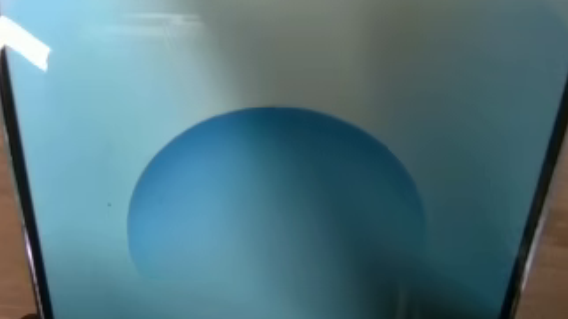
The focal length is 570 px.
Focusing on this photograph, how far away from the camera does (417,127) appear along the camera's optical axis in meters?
0.068

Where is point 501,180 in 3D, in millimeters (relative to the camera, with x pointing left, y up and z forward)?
(-27, -3, 72)

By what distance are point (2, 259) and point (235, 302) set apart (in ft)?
0.432

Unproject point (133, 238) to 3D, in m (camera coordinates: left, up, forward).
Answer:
(0.020, -0.011, 0.076)

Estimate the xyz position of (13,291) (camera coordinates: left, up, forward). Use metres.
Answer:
(0.089, -0.043, 0.187)

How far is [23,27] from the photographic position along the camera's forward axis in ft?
0.207

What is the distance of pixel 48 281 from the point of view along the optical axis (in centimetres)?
8.0

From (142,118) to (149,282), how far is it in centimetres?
2.5

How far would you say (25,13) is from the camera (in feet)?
0.205

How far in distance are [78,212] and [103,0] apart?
2.8 cm

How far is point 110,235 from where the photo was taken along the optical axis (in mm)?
76

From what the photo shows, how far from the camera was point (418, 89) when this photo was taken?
2.60 inches

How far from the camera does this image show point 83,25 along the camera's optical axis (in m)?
0.063

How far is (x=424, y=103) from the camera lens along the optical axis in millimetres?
67

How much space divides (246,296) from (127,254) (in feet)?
0.056

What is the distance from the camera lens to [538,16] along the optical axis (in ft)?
0.204
